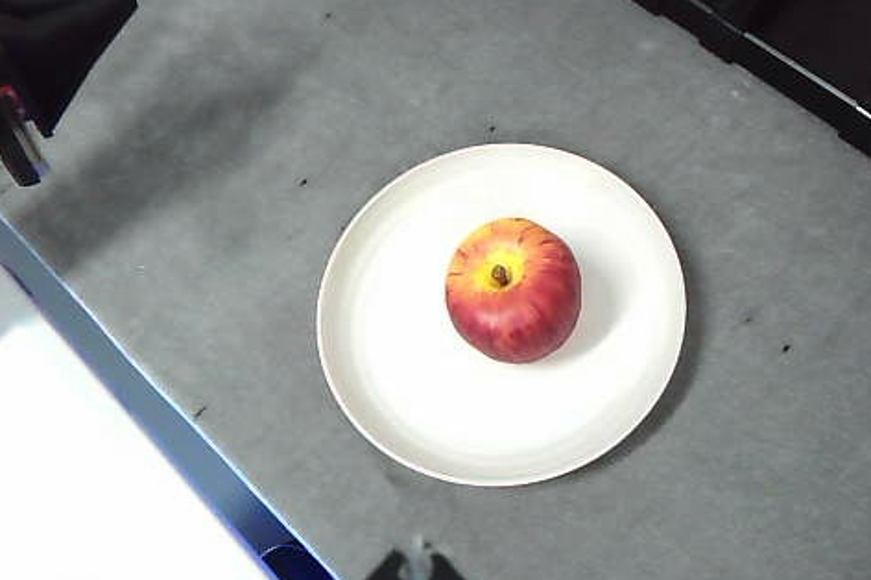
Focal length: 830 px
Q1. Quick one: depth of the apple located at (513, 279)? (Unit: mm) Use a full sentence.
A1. Looking through the camera, the apple located at (513, 279) is about 413 millimetres away.

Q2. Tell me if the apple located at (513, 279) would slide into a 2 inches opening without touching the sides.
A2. No

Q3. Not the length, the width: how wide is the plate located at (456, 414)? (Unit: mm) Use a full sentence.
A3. The plate located at (456, 414) is approximately 201 millimetres in width.

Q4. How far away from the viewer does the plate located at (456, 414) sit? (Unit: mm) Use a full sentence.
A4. The range from the camera to the plate located at (456, 414) is 458 millimetres.

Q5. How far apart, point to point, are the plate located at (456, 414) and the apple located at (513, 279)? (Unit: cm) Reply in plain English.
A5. Straight-line distance, the plate located at (456, 414) to the apple located at (513, 279): 8.5 centimetres.

